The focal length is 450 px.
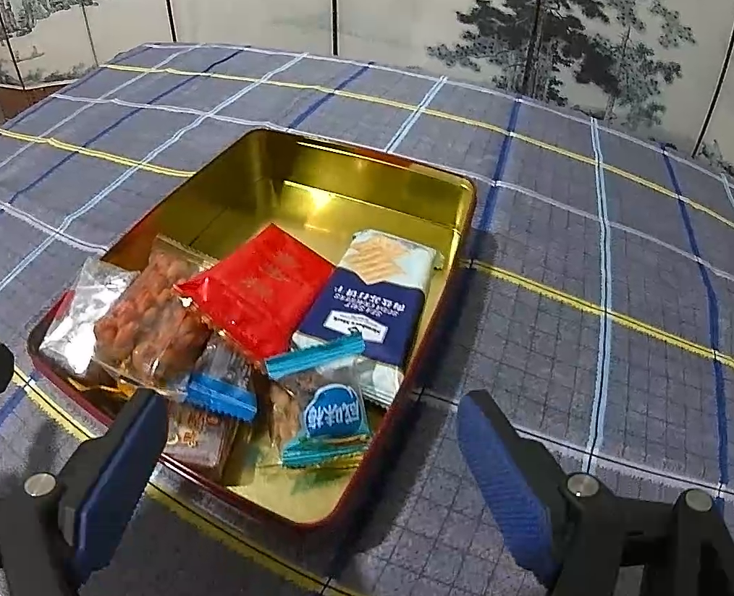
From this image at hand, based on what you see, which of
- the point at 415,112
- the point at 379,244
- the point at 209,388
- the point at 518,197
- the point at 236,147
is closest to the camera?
the point at 209,388

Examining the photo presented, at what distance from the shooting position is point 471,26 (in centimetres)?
83.9

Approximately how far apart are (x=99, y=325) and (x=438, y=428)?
0.167 meters

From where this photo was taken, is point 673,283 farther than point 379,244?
Yes

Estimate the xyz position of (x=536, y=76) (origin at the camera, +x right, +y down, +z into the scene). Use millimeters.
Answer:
(395, -486, 861)

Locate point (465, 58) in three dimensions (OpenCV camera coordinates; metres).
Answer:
(0.241, -0.542, 0.902)

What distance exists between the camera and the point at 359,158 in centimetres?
30.4

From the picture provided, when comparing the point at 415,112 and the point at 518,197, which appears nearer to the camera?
the point at 518,197

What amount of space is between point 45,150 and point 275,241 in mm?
370

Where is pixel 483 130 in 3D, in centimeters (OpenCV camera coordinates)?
(12.6, -17.3, 43.4)

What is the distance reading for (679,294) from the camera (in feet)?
0.959

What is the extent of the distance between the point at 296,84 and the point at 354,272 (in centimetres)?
35.0

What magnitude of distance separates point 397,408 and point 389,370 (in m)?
0.022

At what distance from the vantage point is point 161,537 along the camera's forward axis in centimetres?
16.8

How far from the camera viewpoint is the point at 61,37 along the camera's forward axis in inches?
45.91

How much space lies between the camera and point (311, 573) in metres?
0.166

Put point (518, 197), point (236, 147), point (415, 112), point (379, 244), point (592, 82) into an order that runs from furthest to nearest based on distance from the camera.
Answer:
point (592, 82), point (415, 112), point (518, 197), point (236, 147), point (379, 244)

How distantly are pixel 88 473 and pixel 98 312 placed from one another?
14.0cm

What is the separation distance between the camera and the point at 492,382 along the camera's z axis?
0.780 feet

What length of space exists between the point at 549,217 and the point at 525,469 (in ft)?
0.980

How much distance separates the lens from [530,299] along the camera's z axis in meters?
0.281

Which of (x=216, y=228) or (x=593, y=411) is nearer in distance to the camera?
(x=593, y=411)

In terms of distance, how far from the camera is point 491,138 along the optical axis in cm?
42.5
